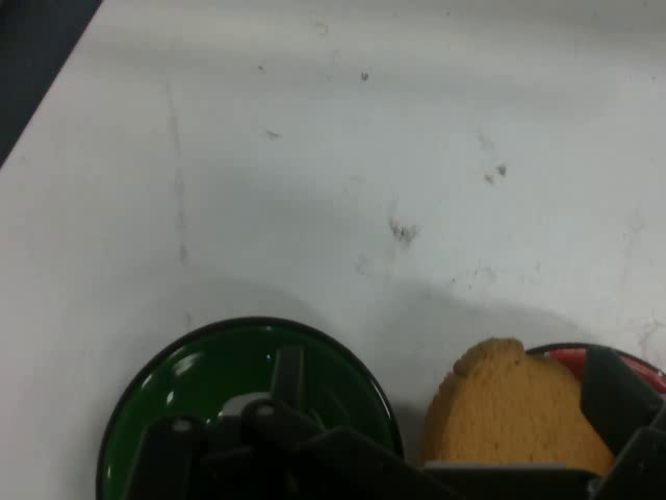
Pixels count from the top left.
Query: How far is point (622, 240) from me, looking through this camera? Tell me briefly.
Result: Approximately 16.0 in.
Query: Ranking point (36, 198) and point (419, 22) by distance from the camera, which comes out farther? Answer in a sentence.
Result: Point (419, 22) is deeper.
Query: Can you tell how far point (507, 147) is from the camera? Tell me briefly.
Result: 16.9 in, roughly.
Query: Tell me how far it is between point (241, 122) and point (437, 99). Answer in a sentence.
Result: I'd say 5.4 in.
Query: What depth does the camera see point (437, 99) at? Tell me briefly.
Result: 17.5 in from the camera.
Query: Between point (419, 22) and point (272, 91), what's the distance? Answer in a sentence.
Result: My estimate is 4.9 in.
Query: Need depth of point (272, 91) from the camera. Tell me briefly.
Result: 17.5 in from the camera.
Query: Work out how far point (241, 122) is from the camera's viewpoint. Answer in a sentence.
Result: Point (241, 122) sits about 17.1 in away.
